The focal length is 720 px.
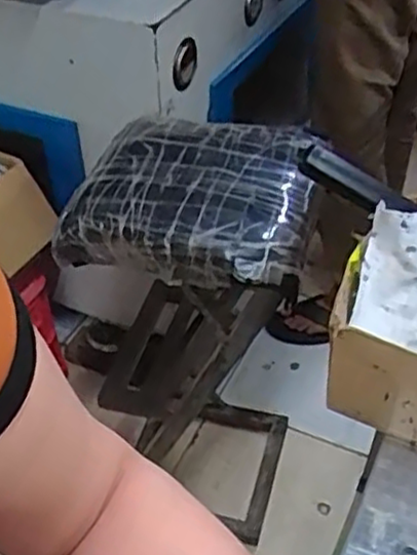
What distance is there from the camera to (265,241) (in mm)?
826

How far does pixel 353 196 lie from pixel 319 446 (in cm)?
88.6

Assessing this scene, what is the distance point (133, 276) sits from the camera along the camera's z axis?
1287 mm

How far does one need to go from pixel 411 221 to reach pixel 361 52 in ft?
2.728

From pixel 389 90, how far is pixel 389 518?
999mm

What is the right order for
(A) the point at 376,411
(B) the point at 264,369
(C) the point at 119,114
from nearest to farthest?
1. (A) the point at 376,411
2. (C) the point at 119,114
3. (B) the point at 264,369

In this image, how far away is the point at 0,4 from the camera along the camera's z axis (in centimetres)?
112.5

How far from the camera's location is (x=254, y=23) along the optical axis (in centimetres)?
135.9

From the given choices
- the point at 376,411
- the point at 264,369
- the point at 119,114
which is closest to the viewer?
the point at 376,411

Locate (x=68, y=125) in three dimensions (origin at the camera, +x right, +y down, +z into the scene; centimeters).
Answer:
(-23.8, -25.8, 122.0)

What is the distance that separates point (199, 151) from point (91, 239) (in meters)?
0.197

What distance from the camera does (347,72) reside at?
1391mm

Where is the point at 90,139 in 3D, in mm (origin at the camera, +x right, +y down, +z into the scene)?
(-199, -234, 1215)

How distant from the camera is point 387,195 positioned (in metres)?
0.610

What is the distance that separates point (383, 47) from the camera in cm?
129.7

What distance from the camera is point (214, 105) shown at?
126.1cm

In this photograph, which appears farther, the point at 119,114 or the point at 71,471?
the point at 119,114

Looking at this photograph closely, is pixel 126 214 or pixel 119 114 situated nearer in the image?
pixel 126 214

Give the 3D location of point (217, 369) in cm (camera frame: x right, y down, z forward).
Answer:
(1.2, 13.1, 101.5)

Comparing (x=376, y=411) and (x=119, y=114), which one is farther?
(x=119, y=114)

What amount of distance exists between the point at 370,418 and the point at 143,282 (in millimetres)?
752

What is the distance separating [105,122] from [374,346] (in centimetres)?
78.5

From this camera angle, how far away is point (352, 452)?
1.401m
